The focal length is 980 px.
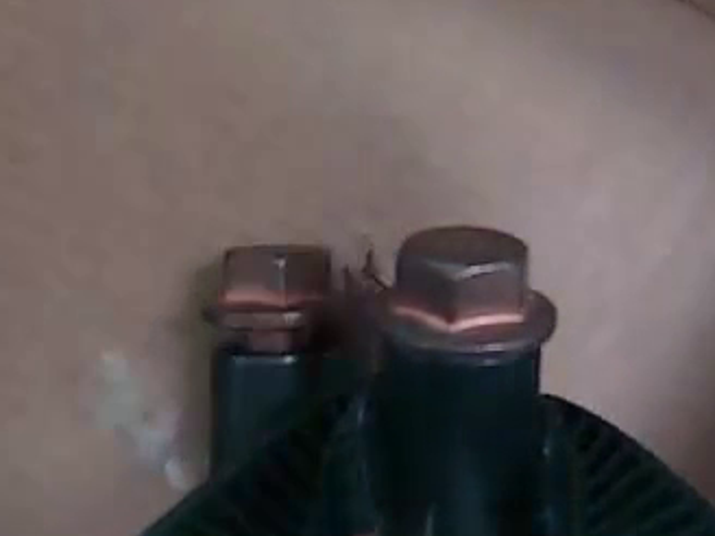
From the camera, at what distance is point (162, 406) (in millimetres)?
170

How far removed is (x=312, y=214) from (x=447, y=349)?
56 millimetres

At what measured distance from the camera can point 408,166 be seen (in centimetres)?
16.2

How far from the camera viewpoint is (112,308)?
16.9 centimetres

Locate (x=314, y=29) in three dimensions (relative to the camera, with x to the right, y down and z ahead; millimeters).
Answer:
(-7, -39, 161)

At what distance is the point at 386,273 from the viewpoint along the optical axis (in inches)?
6.45

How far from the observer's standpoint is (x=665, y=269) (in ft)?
0.53

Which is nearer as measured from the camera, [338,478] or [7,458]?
[338,478]

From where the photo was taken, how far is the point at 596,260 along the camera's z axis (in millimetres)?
161

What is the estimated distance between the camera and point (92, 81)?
0.17 metres

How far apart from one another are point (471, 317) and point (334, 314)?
48 mm

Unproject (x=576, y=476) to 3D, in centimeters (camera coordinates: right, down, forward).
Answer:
(2.5, 2.4, 11.0)

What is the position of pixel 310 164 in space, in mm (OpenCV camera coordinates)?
(-8, -17, 164)

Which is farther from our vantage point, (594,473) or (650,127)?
(650,127)

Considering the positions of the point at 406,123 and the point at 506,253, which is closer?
the point at 506,253

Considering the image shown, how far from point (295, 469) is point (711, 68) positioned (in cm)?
9.6

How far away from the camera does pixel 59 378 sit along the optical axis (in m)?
0.17

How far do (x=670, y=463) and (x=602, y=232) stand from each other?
0.04 meters

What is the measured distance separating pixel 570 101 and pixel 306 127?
44 millimetres

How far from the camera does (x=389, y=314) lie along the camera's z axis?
0.397 feet

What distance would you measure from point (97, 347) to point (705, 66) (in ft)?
0.36
